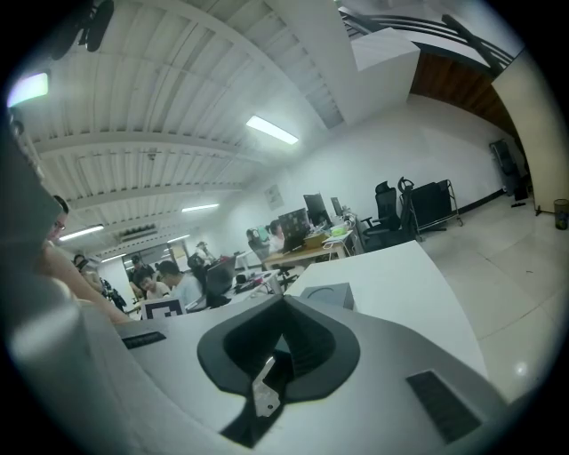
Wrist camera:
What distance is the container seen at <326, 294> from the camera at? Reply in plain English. I'd estimate 38 cm.
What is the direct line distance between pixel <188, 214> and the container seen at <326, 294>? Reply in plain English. Straight line: 612 cm.
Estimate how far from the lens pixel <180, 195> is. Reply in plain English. Maybe 371 cm.
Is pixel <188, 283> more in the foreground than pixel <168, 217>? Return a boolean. True
